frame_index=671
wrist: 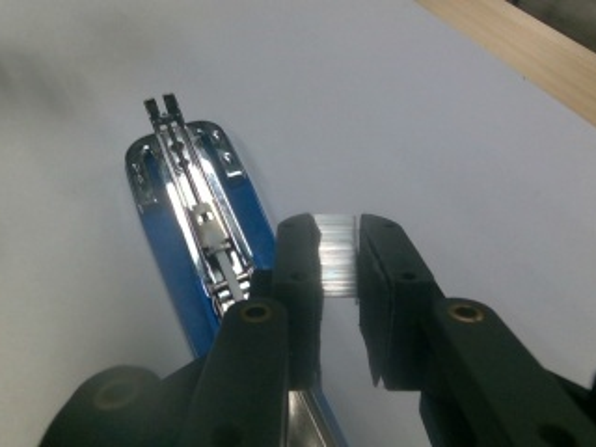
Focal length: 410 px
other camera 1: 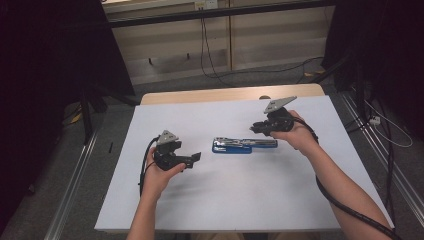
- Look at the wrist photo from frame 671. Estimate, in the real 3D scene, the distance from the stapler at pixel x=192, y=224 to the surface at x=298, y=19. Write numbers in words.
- twenty-one centimetres
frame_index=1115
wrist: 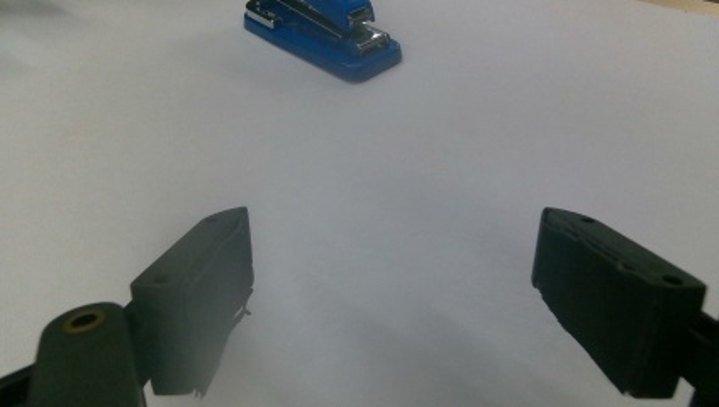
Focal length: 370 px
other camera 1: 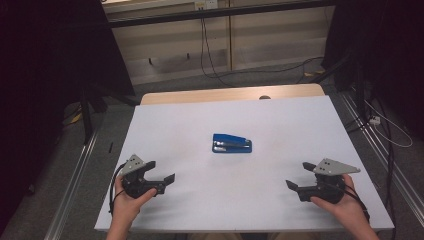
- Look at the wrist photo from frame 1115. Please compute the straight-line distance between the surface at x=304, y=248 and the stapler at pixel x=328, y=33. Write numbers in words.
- sixteen centimetres
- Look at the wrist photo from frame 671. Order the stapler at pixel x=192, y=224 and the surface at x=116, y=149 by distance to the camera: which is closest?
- the stapler at pixel x=192, y=224
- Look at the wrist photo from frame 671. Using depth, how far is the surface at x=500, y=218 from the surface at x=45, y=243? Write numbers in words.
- twenty-three centimetres
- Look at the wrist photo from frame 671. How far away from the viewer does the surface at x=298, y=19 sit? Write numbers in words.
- thirty-one centimetres
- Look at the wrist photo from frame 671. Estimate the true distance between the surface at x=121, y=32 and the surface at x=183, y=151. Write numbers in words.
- seventeen centimetres
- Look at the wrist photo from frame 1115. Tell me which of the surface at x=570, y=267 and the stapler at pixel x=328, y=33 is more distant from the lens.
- the stapler at pixel x=328, y=33
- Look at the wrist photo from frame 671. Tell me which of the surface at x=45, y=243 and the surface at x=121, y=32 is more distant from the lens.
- the surface at x=121, y=32
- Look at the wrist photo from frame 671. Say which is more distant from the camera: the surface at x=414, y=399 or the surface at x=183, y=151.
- the surface at x=183, y=151
